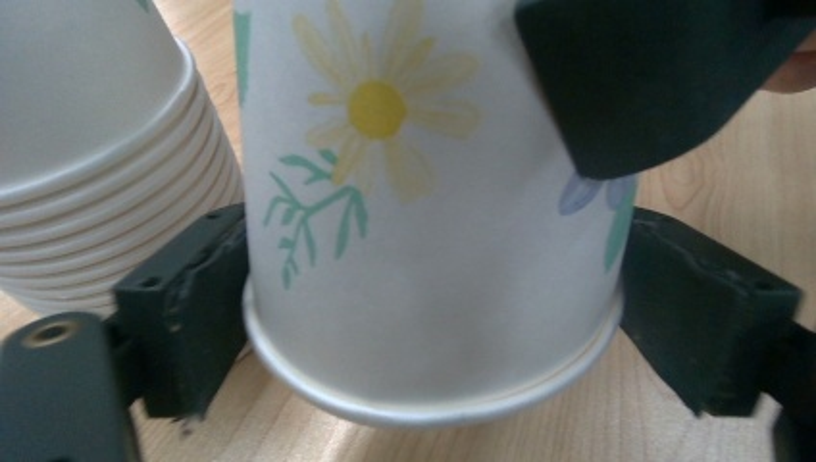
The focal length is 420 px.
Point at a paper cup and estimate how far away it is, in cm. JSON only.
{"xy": [437, 239], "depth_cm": 5.9}
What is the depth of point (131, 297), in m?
0.064
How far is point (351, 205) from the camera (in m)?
0.059
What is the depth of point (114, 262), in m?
0.101
